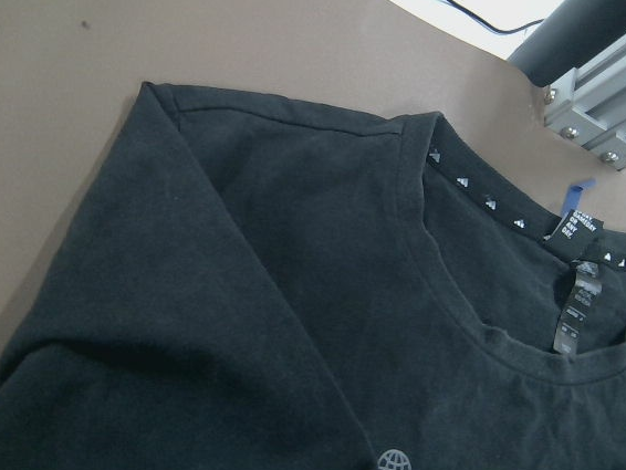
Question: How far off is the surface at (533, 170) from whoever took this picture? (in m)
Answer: About 0.31 m from the camera.

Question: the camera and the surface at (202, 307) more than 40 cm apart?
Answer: no

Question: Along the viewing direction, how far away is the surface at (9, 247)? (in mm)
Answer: Close to 203 mm.

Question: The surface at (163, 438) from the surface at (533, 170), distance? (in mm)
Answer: Close to 250 mm.

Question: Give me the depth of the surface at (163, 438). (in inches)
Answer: Roughly 7 in.

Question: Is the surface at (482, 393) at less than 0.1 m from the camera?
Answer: no

